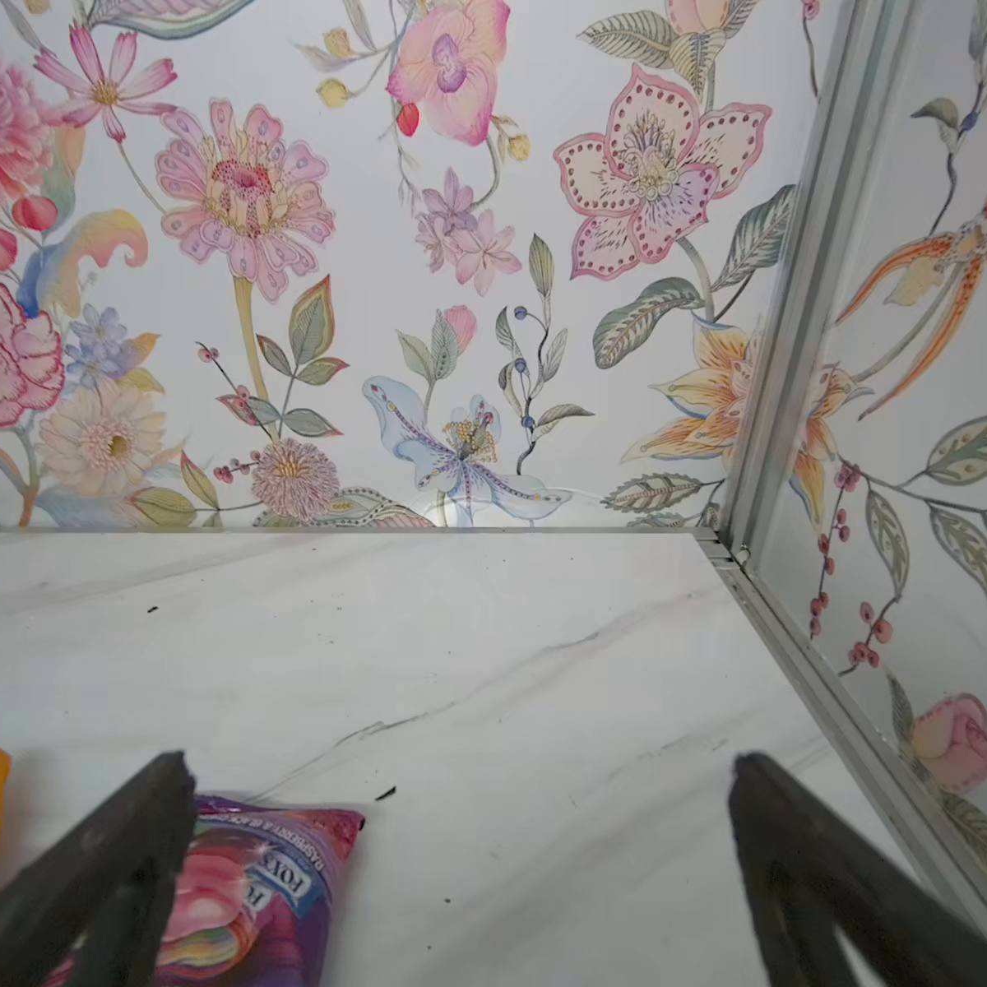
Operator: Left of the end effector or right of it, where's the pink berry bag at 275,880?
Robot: left
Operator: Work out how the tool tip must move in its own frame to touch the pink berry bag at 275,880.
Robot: 77 millimeters to the left, 175 millimeters down, 80 millimeters forward
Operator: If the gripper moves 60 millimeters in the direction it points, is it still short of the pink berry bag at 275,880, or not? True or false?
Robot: true
